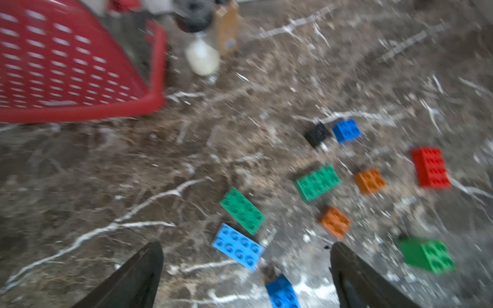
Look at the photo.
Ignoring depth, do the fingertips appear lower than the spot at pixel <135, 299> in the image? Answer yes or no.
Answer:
no
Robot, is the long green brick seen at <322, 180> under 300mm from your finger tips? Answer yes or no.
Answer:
yes
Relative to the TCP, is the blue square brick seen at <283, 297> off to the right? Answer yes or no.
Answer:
yes
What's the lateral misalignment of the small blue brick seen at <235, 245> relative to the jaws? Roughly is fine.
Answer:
left 12mm
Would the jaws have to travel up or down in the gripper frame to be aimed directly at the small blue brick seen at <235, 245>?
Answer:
down
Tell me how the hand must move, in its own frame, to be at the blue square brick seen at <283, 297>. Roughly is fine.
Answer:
right 48mm / down 154mm / forward 51mm
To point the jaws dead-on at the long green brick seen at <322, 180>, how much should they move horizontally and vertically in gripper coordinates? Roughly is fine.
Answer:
right 125mm / down 71mm
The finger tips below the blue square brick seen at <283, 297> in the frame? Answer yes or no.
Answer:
no
